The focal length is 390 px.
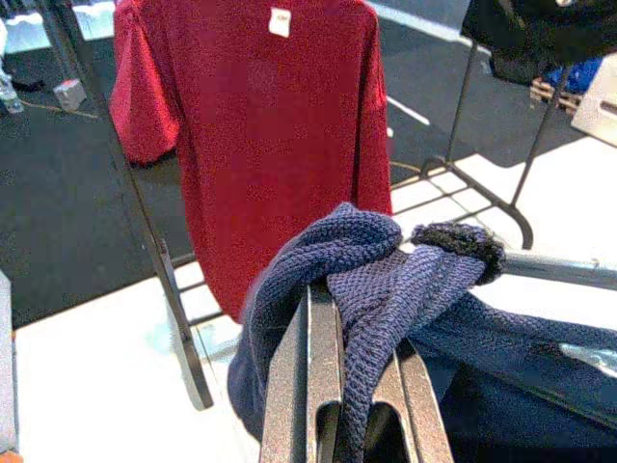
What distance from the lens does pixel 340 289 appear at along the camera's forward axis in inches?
3.38

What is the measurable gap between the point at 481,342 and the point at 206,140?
571mm

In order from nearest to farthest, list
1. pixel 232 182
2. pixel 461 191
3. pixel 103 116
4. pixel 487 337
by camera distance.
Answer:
pixel 487 337, pixel 103 116, pixel 232 182, pixel 461 191

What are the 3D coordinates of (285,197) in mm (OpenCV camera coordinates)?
(-46, -50, 645)

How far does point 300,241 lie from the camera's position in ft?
0.333

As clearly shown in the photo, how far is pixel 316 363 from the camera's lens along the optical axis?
69 mm

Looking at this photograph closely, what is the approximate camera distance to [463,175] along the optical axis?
1.310 meters

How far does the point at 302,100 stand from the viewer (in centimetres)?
55.5

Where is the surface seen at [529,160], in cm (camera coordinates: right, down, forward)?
(60.2, -18.6, 108.4)

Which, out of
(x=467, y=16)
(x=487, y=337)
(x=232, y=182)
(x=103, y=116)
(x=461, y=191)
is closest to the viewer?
(x=487, y=337)

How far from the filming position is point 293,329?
0.079 metres

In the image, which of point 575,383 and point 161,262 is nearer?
point 575,383

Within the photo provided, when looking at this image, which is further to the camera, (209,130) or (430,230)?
(209,130)

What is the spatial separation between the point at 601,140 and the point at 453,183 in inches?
31.34

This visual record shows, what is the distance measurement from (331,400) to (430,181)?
58.98 inches

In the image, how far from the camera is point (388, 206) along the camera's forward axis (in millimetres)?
633

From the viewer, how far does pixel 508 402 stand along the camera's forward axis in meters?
0.114

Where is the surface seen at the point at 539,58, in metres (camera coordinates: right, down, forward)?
(0.498, -0.374, 0.860)

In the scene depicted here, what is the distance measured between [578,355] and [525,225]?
3.910 ft

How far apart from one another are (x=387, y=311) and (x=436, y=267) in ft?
0.064

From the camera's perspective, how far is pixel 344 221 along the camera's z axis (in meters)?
0.100

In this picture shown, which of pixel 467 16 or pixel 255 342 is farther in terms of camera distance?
pixel 467 16

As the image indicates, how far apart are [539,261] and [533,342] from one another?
0.029 m
